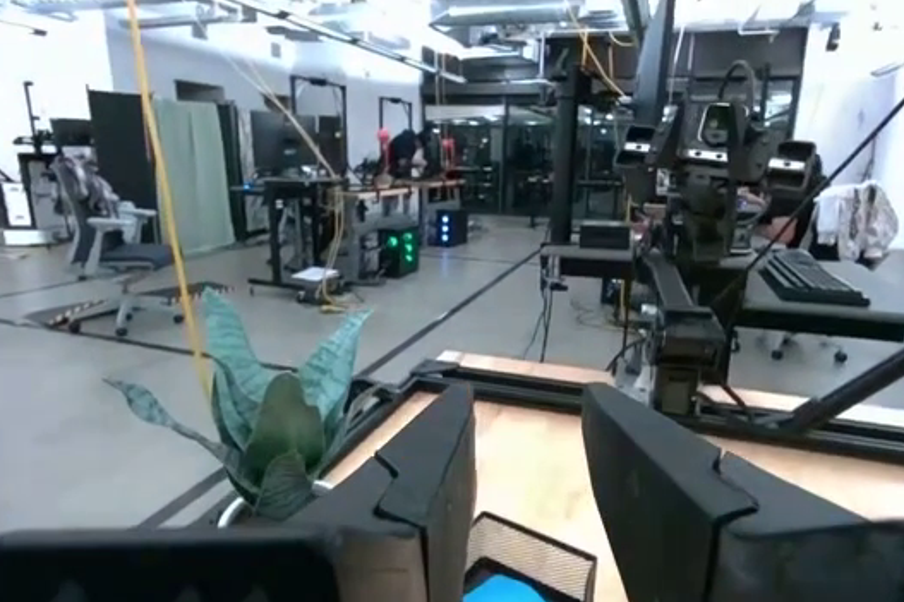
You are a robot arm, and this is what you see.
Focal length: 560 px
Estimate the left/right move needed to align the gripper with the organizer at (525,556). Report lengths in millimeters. right: 30 mm
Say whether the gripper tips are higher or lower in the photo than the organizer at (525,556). higher
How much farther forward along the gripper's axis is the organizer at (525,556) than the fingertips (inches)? 9.8 in
